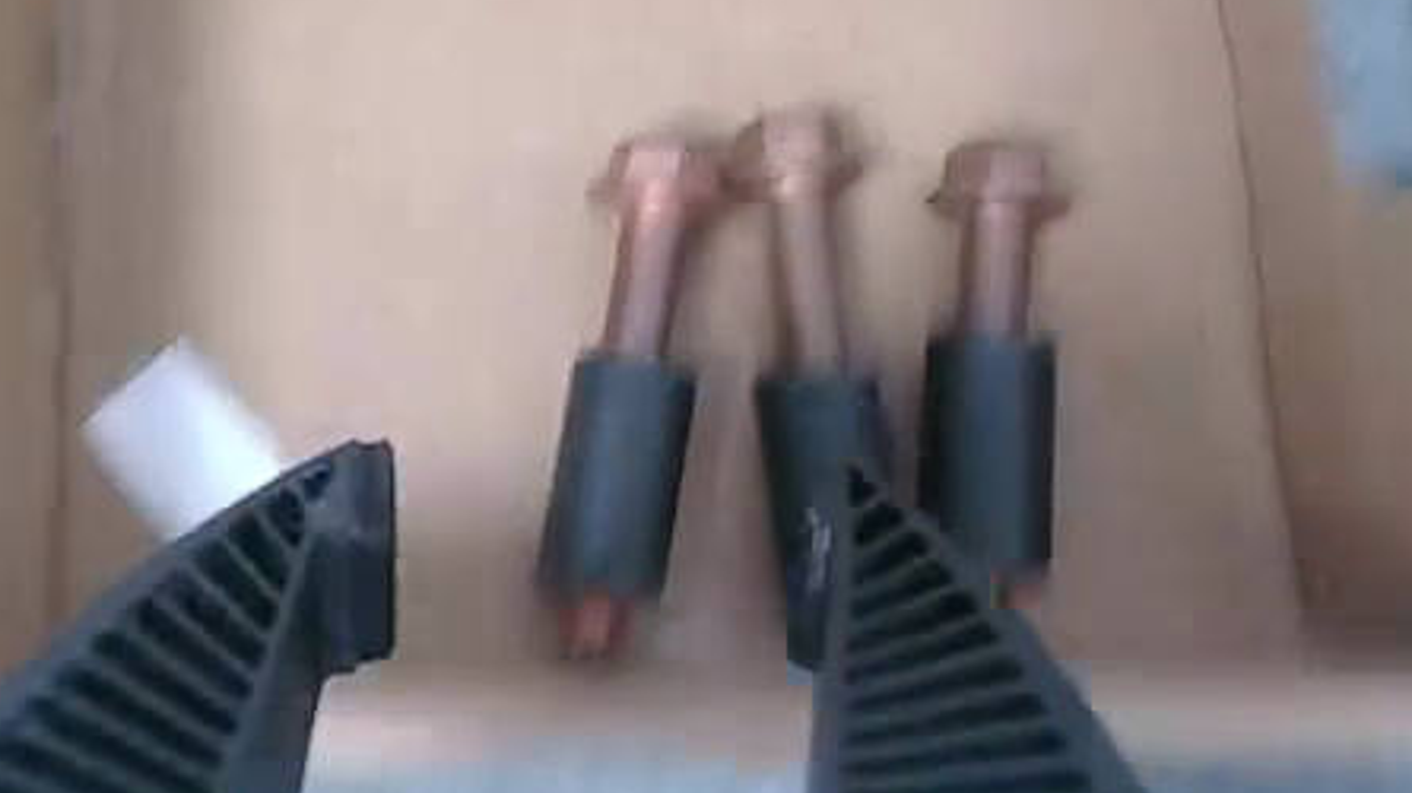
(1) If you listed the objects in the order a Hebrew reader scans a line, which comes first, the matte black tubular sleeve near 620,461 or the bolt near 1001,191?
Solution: the bolt
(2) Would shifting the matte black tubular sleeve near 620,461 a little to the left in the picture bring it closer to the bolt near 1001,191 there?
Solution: no
